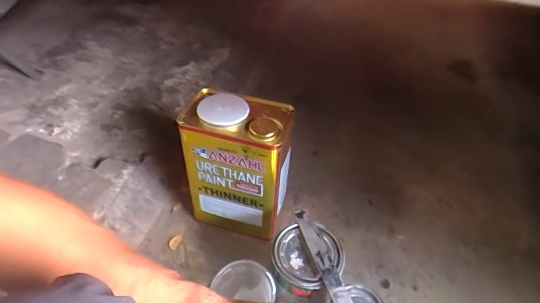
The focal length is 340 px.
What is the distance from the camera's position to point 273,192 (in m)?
0.550

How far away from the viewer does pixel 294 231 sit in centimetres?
51.8

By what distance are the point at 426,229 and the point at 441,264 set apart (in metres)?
0.074

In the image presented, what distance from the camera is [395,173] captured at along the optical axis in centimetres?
76.5

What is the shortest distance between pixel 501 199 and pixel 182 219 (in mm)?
648

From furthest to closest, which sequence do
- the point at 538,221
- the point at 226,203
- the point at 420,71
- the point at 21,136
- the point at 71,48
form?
the point at 420,71, the point at 71,48, the point at 21,136, the point at 538,221, the point at 226,203

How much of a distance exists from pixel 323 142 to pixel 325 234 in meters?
0.448

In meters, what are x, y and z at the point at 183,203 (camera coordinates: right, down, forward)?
(-0.180, 0.108, 0.712)

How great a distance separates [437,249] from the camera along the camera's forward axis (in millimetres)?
634

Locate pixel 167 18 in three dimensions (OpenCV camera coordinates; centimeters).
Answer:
(-36.3, -46.8, 120.6)

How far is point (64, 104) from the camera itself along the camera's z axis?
836 mm

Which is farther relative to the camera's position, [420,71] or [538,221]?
[420,71]

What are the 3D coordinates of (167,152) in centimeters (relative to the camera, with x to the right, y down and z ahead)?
(-22.3, 0.1, 73.9)

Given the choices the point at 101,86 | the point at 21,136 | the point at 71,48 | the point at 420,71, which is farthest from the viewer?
the point at 420,71

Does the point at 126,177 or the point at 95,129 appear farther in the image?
the point at 95,129

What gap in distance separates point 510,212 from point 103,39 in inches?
46.70

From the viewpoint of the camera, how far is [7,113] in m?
0.807

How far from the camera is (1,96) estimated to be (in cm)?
85.1

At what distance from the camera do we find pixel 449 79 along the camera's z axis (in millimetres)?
1496

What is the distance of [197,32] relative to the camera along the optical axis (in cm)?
118.9

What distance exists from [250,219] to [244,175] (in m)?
0.111

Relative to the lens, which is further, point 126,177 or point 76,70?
point 76,70

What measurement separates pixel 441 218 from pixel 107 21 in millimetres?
1160
